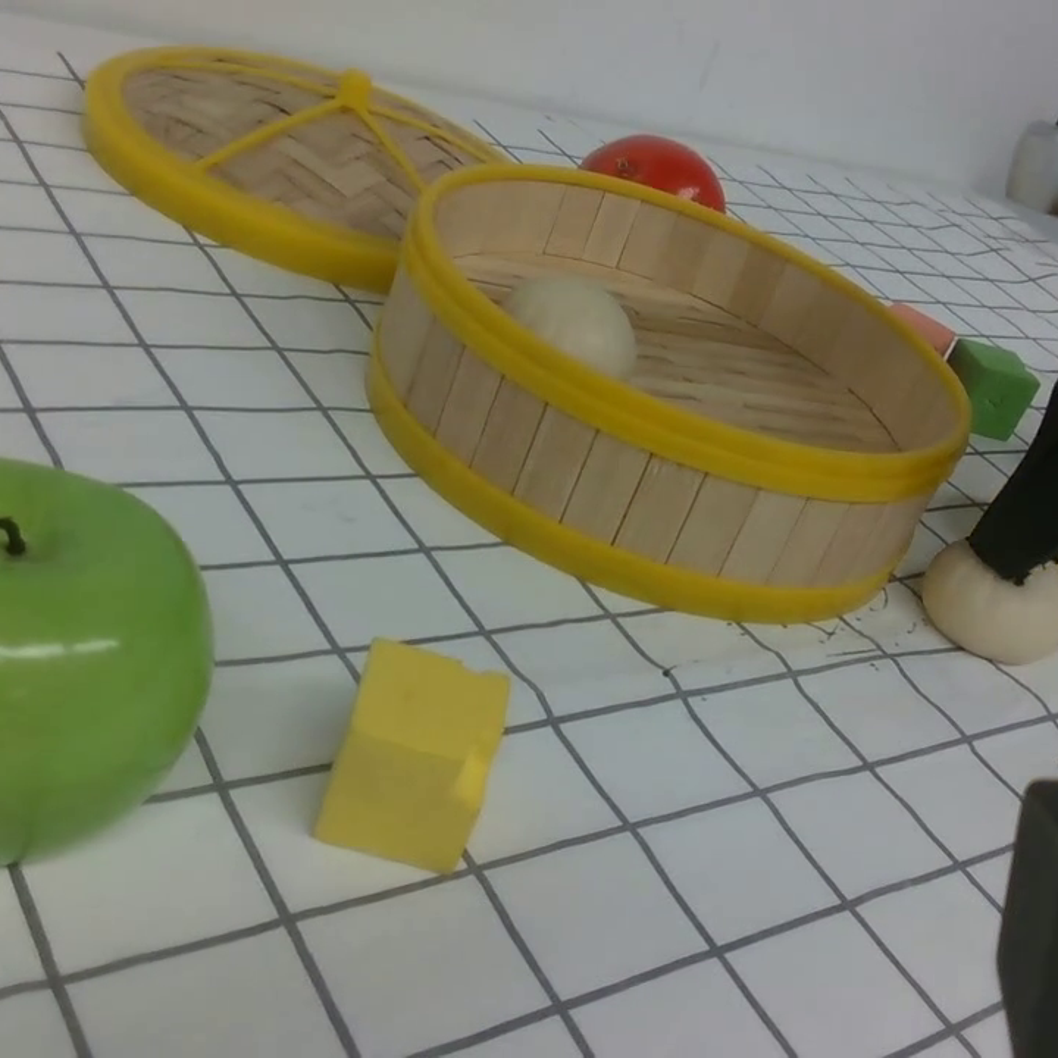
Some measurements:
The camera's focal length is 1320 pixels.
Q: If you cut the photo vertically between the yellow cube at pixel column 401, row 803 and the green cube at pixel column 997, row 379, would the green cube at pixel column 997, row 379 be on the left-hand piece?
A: no
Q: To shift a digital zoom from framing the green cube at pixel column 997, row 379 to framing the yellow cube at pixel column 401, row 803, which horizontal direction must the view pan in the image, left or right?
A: left
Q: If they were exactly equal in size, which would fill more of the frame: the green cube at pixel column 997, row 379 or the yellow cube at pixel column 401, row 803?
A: the yellow cube
